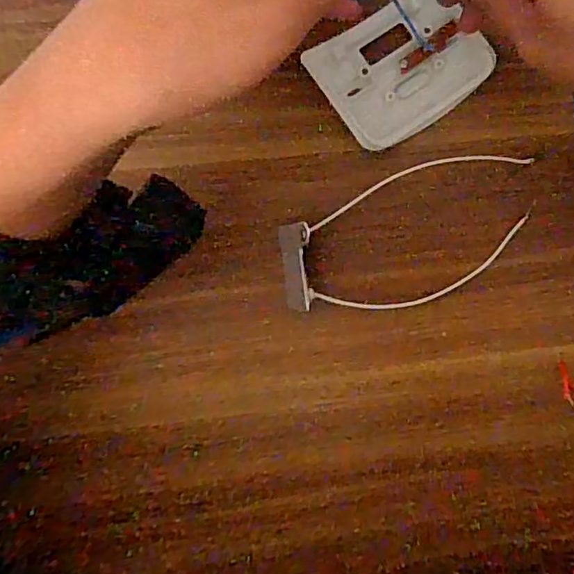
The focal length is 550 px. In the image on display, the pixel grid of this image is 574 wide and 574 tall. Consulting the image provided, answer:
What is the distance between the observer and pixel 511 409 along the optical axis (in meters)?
0.33

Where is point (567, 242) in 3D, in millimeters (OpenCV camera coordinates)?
(166, -24, 300)

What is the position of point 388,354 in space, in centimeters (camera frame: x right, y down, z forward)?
(6.3, 3.7, 33.4)

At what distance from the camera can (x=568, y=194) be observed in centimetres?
29.4

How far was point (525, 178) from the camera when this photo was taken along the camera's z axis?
0.30m

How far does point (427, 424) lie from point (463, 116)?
0.599ft

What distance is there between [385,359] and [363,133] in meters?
0.13

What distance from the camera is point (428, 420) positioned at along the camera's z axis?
1.104 feet

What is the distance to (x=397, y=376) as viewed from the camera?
335mm

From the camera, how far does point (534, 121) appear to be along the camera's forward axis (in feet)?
0.95

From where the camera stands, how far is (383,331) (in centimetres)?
33.3

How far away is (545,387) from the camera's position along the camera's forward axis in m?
0.32

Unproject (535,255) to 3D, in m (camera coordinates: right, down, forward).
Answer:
(0.148, -0.017, 0.308)

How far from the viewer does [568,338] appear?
0.31 meters
